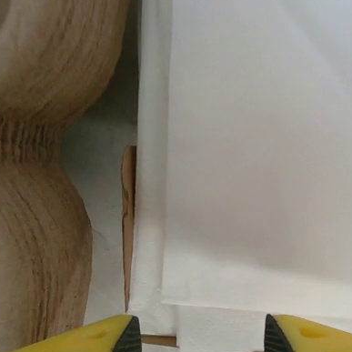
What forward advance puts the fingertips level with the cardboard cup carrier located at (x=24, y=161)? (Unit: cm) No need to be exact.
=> 3 cm
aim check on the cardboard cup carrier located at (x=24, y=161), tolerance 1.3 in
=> no
